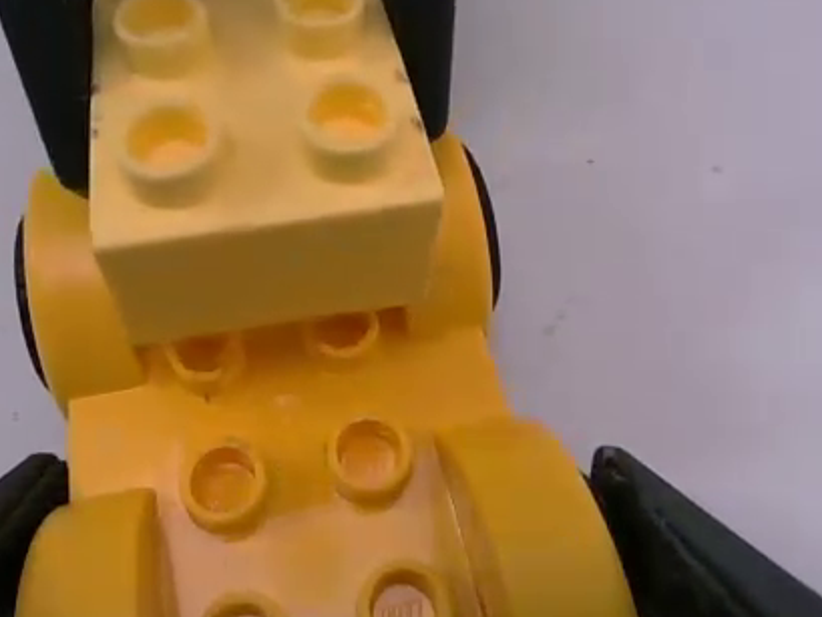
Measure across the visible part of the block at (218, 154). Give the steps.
Physical span: about 3.1 cm
Edge pixels: (91, 168), (423, 132)
Span in pixels = sqrt((423 - 91)^2 + (168 - 132)^2) = 334 px
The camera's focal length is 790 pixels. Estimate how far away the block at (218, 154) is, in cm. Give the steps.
Depth = focal length * physical span / span in pixels = 790 * 3.1 / 334 = 7.3 cm
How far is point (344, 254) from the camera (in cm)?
7.4
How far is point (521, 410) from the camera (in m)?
0.113
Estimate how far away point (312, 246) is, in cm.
7.2
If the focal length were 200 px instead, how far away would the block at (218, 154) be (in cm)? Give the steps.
Depth = focal length * physical span / span in pixels = 200 * 3.1 / 334 = 1.9 cm
